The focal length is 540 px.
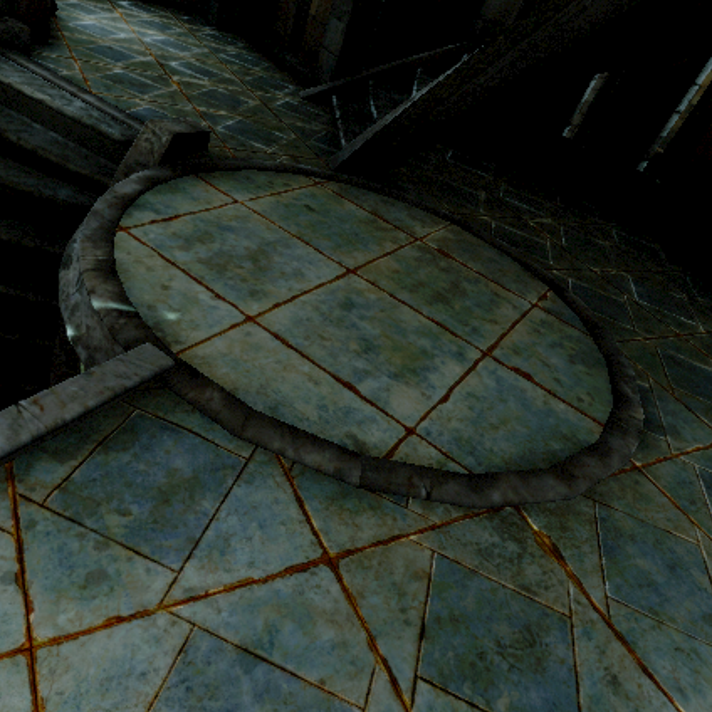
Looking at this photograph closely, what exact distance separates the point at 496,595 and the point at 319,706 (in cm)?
80

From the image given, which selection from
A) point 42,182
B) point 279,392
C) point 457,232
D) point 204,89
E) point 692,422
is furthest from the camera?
point 204,89

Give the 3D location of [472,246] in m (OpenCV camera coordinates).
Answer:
(0.94, -0.89, 4.65)

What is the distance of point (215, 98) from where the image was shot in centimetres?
567

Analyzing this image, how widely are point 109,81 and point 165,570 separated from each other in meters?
5.05

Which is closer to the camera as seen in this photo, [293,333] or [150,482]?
[150,482]

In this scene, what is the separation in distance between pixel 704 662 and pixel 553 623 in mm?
610

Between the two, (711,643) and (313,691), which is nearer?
(313,691)

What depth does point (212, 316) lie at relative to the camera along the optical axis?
271 centimetres

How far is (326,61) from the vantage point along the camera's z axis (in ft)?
22.6

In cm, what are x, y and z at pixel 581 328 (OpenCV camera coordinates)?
(159, -18, 406)

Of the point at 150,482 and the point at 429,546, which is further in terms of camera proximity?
the point at 429,546

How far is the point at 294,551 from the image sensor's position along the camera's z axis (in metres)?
1.81

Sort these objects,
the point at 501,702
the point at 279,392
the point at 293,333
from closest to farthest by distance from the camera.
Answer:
the point at 501,702 → the point at 279,392 → the point at 293,333

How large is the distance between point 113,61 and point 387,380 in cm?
501

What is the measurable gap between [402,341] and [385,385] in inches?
18.0

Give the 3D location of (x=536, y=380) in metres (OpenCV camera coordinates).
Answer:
(1.04, 0.15, 3.27)

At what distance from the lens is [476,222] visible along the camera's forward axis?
5155 mm

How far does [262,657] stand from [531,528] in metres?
1.29

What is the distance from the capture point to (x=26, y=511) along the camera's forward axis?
5.18ft

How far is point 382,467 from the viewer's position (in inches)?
88.0

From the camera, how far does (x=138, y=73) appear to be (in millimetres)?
5529

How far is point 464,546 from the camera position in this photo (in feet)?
6.86
